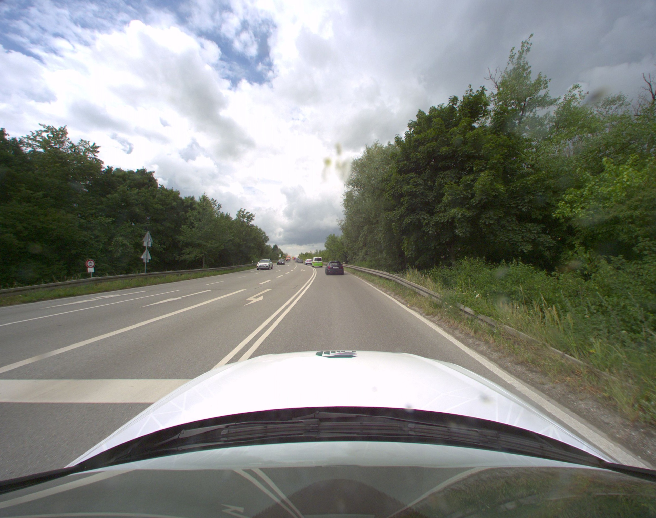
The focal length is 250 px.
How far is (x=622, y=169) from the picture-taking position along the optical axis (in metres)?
7.62

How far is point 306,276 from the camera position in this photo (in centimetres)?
2343

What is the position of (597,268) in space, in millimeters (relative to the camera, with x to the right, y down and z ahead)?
(5912, 240, 5472)

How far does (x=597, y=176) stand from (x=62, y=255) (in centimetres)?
3643

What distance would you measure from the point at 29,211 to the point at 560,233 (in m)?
34.7

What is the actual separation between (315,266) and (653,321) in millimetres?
43767

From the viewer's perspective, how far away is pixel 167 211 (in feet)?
110

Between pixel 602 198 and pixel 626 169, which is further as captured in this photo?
pixel 602 198

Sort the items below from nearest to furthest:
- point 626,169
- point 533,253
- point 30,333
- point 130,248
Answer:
point 30,333 → point 626,169 → point 533,253 → point 130,248

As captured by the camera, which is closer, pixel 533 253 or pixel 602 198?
pixel 602 198

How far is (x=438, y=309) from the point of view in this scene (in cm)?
636

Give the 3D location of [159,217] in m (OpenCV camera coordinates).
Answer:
(-21.11, -4.80, 29.94)

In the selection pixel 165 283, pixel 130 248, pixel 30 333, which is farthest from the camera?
pixel 130 248

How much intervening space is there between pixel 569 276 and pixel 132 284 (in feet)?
69.4

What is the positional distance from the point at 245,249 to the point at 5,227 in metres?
30.7

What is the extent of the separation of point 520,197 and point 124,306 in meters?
16.6

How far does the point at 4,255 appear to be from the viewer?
17650 mm

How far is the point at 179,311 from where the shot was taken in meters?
7.52

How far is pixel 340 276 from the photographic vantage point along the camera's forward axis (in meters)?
23.5

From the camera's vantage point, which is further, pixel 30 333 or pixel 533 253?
pixel 533 253

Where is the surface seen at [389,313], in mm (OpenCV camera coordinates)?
(1570, 1516, 6720)

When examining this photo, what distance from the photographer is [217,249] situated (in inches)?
1216

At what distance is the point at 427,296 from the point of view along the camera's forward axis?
25.4 ft
